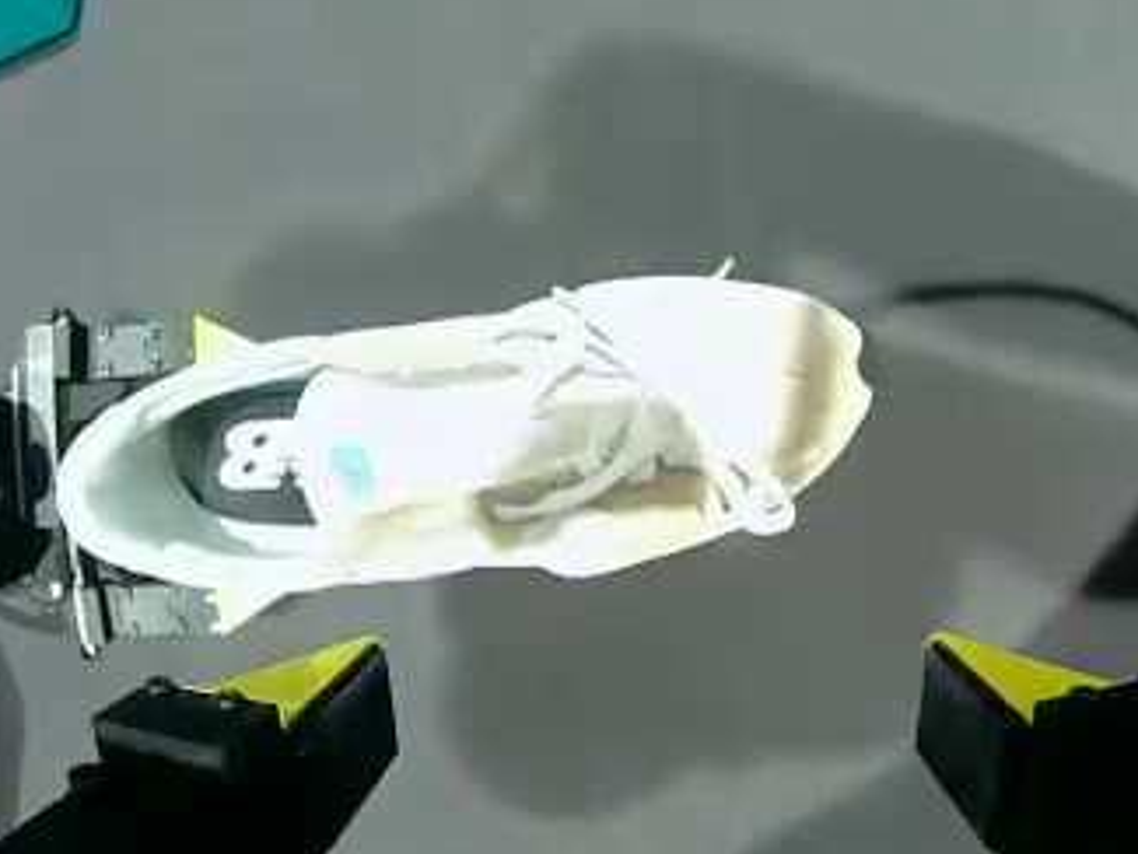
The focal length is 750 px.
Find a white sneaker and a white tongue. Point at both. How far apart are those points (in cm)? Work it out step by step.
White sneaker: pixel (621, 421), depth ≈ 22.7 cm
White tongue: pixel (386, 446), depth ≈ 20.9 cm
Offset in the image plane ≈ 6.9 cm
Depth offset = 22.7 - 20.9 = 1.8 cm
Distance = sqrt(offset in the image plane^2 + depth offset^2) = sqrt(6.9^2 + 1.8^2) = 7.1 cm
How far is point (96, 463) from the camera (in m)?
0.182
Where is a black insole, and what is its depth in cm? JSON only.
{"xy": [225, 439], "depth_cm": 24.6}
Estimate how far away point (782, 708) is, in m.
0.315
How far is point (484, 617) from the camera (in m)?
0.300
